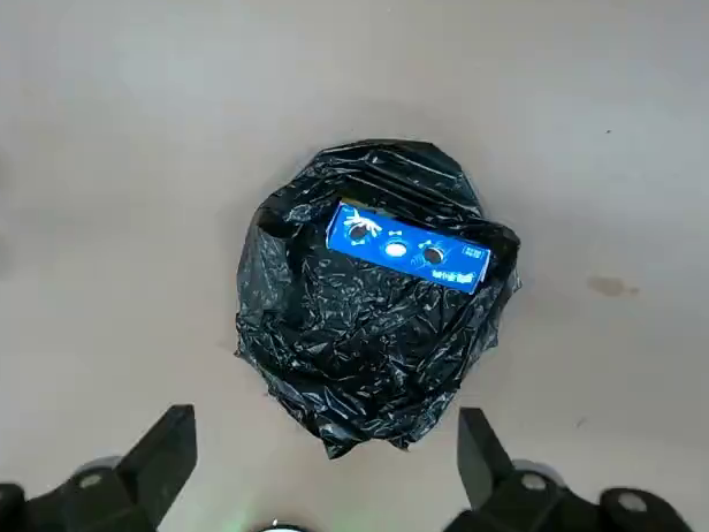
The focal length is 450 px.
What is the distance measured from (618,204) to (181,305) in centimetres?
56.0

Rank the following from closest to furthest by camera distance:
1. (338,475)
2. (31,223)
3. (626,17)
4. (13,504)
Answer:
(13,504), (626,17), (31,223), (338,475)

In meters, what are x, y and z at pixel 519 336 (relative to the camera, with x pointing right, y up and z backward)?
(0.219, -0.094, -0.591)

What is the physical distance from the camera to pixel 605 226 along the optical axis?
0.550 m

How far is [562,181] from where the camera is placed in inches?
21.00

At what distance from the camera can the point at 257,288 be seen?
20.35 inches

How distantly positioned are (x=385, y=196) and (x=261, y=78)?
18.9cm

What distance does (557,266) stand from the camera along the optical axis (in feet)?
1.850

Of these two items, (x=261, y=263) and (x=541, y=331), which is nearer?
(x=261, y=263)

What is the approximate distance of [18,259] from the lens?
55.3cm

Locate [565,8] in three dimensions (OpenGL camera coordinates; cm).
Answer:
(22.8, 27.8, -48.0)

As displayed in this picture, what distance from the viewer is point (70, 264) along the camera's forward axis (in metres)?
0.555

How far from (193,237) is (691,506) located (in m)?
0.824

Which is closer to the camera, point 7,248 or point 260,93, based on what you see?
point 260,93

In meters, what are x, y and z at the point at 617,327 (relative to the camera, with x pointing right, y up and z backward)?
(0.349, -0.082, -0.589)

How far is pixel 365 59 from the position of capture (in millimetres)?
492

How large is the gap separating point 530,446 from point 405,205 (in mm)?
407

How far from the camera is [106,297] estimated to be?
0.568 metres

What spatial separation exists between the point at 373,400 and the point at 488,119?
374mm

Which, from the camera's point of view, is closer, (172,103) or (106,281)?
(172,103)

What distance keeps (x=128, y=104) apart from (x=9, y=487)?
0.502m

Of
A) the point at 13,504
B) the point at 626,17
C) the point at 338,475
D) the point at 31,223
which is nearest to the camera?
the point at 13,504

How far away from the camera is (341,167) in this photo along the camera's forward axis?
1.612 ft
